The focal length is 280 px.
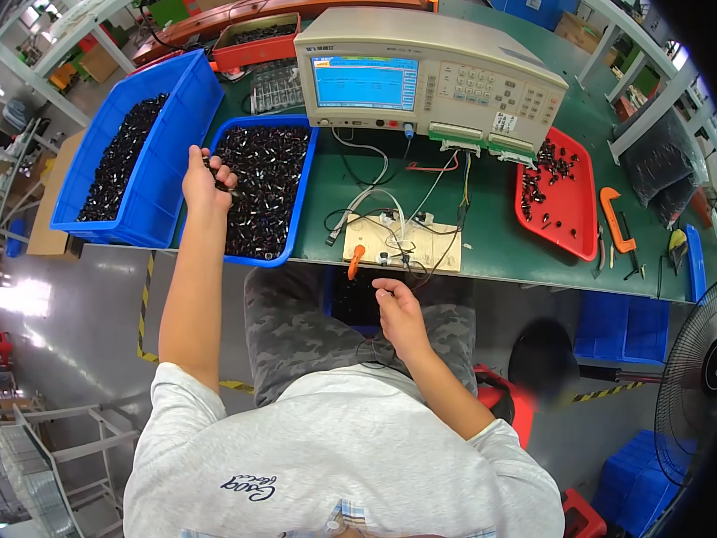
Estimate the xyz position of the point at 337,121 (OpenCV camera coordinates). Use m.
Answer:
(-0.030, -0.252, 0.421)

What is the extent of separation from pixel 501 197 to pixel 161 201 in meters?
0.688

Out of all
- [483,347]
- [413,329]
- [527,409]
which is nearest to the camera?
[413,329]

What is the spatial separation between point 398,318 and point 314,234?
0.687ft

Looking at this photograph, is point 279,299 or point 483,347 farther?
point 483,347

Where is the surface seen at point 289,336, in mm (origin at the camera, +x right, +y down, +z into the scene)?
(-154, 153, 596)

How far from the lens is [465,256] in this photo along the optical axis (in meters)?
0.469

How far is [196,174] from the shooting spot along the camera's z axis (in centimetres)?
35.1

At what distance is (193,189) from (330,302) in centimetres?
84.6

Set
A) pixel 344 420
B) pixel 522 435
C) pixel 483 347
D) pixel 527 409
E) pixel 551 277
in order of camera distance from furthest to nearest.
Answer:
pixel 483 347
pixel 527 409
pixel 522 435
pixel 551 277
pixel 344 420

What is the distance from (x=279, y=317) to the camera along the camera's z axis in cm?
62.9

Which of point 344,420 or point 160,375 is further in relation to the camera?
point 344,420

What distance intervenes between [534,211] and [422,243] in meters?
0.270

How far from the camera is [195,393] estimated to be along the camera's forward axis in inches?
10.99

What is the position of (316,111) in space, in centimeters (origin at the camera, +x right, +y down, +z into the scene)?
(-6.2, -25.5, 39.0)

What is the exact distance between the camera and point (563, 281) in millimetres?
459

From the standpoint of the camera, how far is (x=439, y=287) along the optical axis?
62.7 centimetres

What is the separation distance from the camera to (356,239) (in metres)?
0.462

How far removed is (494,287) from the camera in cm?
115.6

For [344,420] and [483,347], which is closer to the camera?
[344,420]

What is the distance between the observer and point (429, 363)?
1.320 ft

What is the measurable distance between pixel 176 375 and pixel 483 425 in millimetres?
478

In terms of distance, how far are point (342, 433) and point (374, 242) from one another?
303 mm
